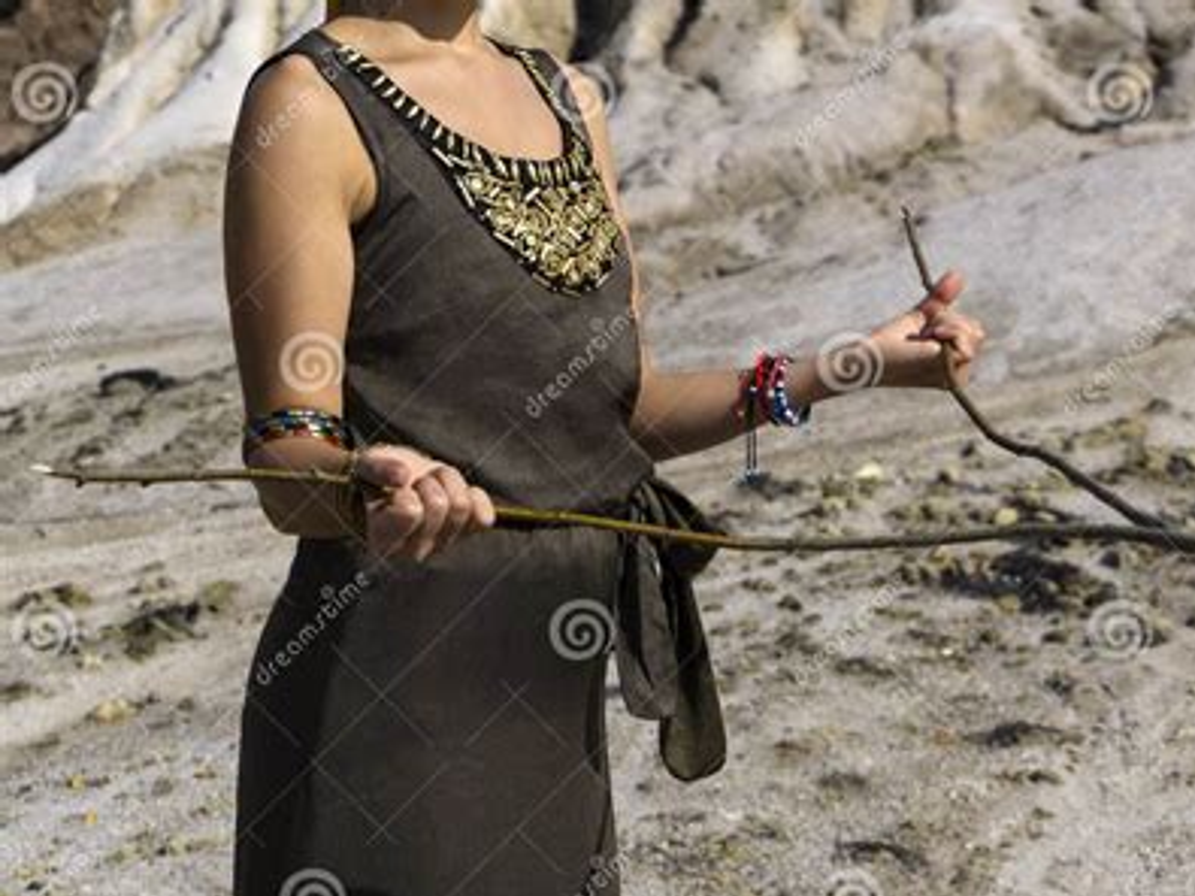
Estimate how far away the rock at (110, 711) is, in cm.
579.7
